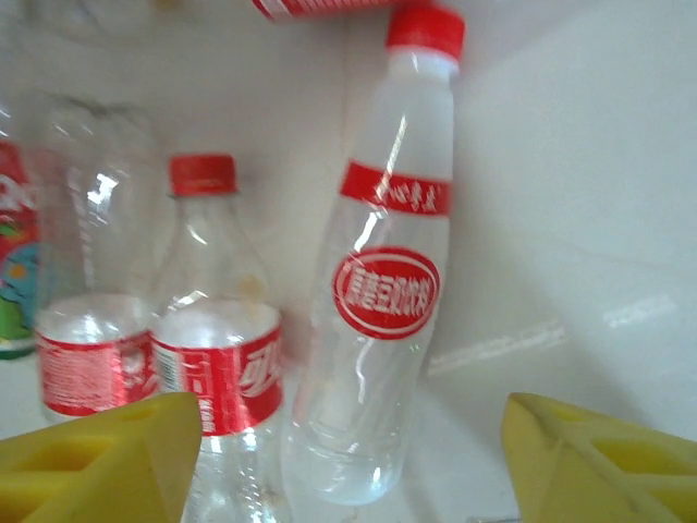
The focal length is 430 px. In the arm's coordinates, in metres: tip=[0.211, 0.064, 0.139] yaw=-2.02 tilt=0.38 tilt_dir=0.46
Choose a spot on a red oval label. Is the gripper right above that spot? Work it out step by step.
Red oval label: pixel (388, 289)
Where the gripper would land: (410, 307)
Error right in the image ≈ -0.008 m
Error up in the image ≈ 0.007 m
Image right, in the arm's axes = (cos(yaw), sin(yaw)) = (cos(-2.02), sin(-2.02)) = (-0.434, -0.901)
Image up, in the arm's axes = (-sin(yaw), cos(yaw)) = (0.901, -0.434)
Move = error right × image right + error up × image up = -0.008 × (-0.434, -0.901) + 0.007 × (0.901, -0.434) = (0.010, 0.004) m
Goal = tip + move = (0.211, 0.064) + (0.010, 0.004) = (0.221, 0.068) m
Distance to move = √(0.010² + 0.004²) = 0.011 m
Lined up (within 0.02 m)? 0.011 < 0.02, so yes
